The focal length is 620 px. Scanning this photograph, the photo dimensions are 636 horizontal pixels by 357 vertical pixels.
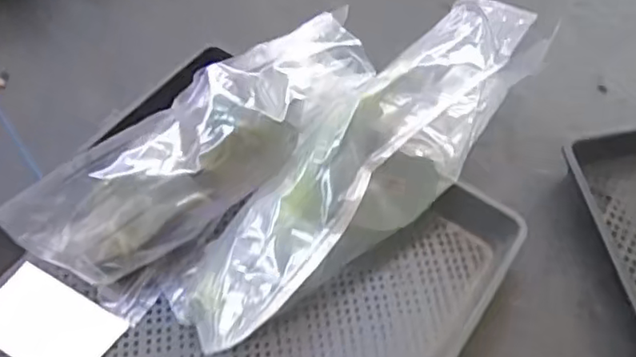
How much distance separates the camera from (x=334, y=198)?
0.543 m

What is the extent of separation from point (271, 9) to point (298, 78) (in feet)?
0.813

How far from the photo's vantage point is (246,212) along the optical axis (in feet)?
1.828

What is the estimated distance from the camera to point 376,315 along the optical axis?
594 mm

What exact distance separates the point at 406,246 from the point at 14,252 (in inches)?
15.08

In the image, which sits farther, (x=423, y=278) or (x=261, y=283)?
(x=423, y=278)

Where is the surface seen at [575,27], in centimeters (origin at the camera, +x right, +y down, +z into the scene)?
(33.3, -19.5, 79.6)

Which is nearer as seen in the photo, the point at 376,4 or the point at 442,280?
the point at 442,280

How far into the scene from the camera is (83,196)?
576 mm

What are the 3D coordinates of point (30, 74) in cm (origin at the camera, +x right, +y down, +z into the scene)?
(-34.6, -12.5, 75.1)

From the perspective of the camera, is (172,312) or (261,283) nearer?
(261,283)

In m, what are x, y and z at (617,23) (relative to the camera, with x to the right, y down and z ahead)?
(0.391, -0.203, 0.804)

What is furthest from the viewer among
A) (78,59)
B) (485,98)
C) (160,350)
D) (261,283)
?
(78,59)

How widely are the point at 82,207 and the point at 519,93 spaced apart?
0.509 meters

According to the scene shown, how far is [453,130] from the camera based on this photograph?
0.667m

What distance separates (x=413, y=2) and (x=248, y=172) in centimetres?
36.5

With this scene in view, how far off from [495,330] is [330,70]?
1.013ft

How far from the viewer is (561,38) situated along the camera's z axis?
785mm

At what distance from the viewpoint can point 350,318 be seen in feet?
1.940

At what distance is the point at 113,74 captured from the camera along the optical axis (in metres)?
0.760

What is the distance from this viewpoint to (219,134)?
57.0 centimetres

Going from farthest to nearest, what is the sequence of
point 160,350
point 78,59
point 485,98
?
point 78,59
point 485,98
point 160,350

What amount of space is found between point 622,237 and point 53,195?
572 millimetres
